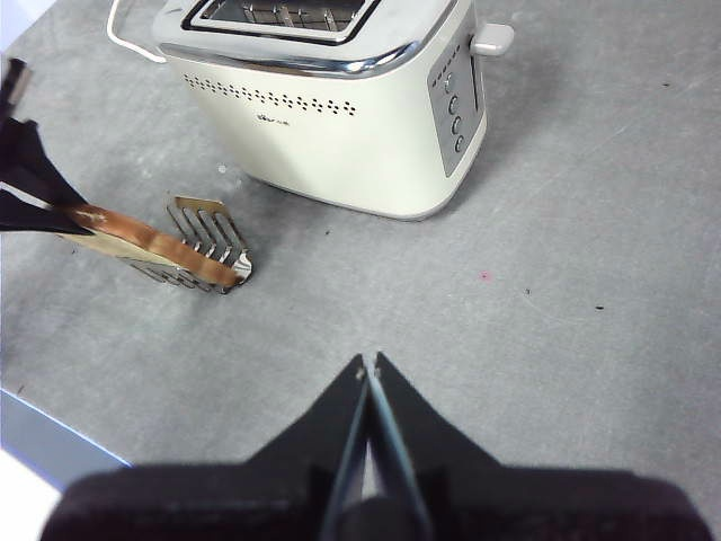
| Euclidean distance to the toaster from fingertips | 26.8 cm |
